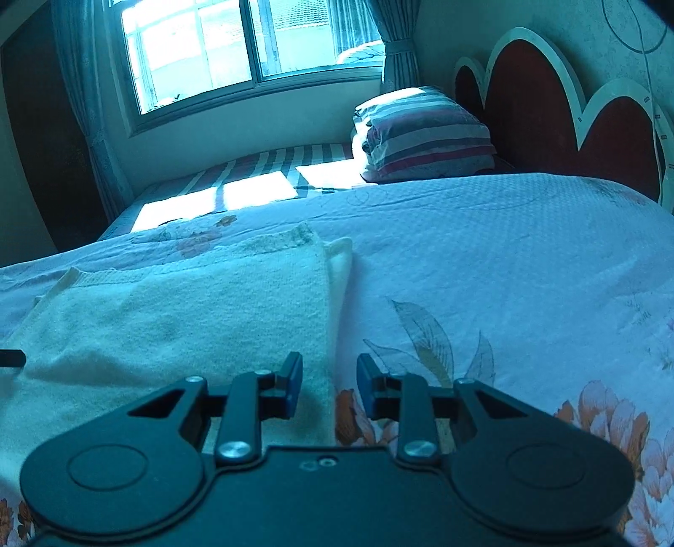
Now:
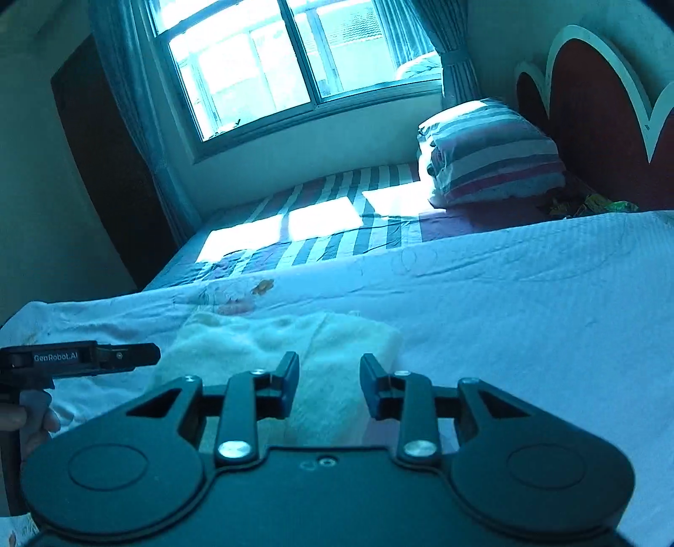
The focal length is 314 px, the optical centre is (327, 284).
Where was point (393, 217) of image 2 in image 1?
[326, 189]
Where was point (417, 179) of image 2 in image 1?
[350, 157]
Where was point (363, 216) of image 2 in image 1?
[297, 187]
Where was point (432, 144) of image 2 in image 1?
[368, 124]
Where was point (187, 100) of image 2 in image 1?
[131, 73]
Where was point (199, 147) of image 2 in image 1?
[137, 120]
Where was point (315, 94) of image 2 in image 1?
[257, 72]
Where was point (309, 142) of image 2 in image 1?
[246, 119]
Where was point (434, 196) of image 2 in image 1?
[367, 171]
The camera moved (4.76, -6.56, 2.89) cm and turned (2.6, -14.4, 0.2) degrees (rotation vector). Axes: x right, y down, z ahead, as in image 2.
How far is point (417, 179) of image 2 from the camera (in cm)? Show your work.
Match in image 1: (350, 157)
Lens distortion: too large to triangulate
Depth: about 138.5 cm
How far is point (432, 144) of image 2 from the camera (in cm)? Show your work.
Match in image 1: (368, 124)
Lens distortion: too large to triangulate
Depth: about 110.4 cm
